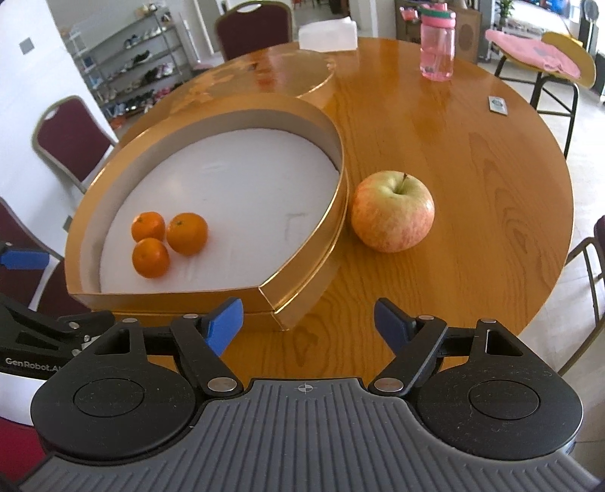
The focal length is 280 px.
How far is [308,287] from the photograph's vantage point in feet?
0.778

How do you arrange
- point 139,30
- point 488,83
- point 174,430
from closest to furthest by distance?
point 174,430 → point 488,83 → point 139,30

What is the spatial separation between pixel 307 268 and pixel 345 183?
0.088m

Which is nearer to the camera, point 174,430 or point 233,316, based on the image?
point 174,430

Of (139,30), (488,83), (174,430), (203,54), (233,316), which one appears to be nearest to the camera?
(174,430)

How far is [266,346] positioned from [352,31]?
2.542 ft

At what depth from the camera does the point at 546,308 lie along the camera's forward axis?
845 mm

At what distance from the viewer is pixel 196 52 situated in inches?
95.29

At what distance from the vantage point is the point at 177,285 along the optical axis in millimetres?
282

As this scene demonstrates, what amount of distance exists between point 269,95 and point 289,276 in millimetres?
285

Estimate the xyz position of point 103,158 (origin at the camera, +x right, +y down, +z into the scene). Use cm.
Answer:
(-117.0, -47.7, 124.1)

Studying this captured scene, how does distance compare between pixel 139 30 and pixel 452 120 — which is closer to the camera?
pixel 452 120

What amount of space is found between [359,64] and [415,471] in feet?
2.373

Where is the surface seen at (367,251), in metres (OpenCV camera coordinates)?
(0.061, 0.009, 0.289)

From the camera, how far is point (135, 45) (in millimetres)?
2016

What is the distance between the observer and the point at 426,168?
345 mm

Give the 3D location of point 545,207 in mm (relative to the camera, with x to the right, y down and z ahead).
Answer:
(317, -47, 278)

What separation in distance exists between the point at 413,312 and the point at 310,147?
0.809 ft

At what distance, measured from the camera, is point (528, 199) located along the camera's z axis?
290mm

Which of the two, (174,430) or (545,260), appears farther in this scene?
(545,260)

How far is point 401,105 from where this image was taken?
1.455 ft

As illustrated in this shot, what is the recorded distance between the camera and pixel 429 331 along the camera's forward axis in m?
0.081

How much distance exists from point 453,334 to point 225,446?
7.5 centimetres
